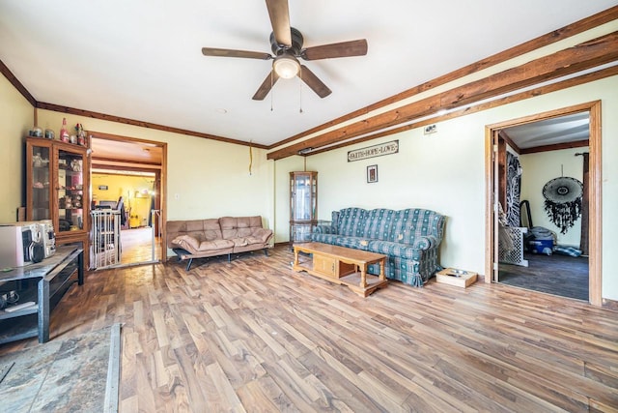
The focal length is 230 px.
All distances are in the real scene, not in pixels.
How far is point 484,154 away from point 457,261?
1.57 m

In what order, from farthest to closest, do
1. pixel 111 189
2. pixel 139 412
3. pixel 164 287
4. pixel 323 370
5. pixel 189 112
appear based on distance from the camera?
pixel 111 189, pixel 189 112, pixel 164 287, pixel 323 370, pixel 139 412

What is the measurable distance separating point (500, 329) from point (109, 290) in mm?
4241

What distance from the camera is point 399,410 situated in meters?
1.24

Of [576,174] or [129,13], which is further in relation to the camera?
[576,174]

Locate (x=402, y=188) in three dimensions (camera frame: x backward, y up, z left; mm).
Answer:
(-4164, 328, -1665)

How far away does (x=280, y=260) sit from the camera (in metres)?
4.39

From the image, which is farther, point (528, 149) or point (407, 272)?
point (528, 149)

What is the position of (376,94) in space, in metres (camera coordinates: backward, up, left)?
(-2.99, 1.44, -0.86)

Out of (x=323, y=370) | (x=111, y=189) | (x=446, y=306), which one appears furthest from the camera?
(x=111, y=189)

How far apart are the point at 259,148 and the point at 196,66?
3.20m

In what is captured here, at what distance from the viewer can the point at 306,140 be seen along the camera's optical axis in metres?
4.47

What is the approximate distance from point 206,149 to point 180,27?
317 cm

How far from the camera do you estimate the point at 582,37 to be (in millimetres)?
1843

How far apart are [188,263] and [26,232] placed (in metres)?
2.10

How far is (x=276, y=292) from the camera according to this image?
9.36 feet

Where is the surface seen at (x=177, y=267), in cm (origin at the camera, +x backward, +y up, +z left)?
(-398, -104, 225)

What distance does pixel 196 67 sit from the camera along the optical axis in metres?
2.42

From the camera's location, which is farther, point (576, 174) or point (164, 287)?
point (576, 174)

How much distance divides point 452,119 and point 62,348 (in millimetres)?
4963

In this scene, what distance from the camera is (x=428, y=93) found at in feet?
8.84

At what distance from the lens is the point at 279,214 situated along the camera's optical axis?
19.5 ft

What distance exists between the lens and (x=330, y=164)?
5551 mm
